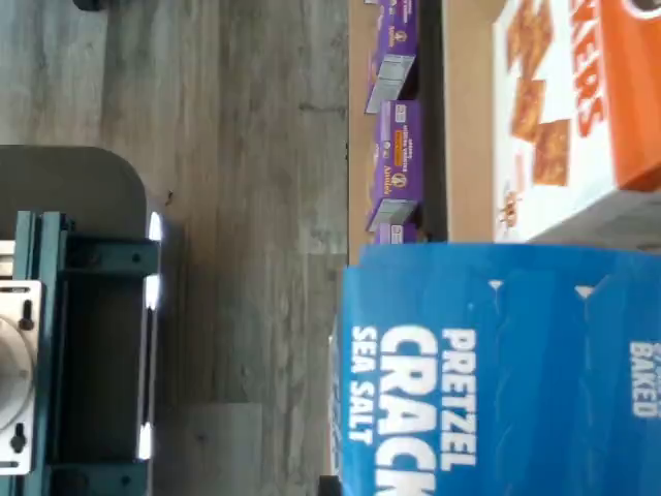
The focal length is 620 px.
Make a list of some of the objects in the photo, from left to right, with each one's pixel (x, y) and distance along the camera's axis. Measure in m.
1. purple snack box: [385, 234], 0.807 m
2. purple snack box: [390, 63], 0.875 m
3. purple snack box: [396, 190], 0.814 m
4. orange white cracker box: [576, 95], 0.239 m

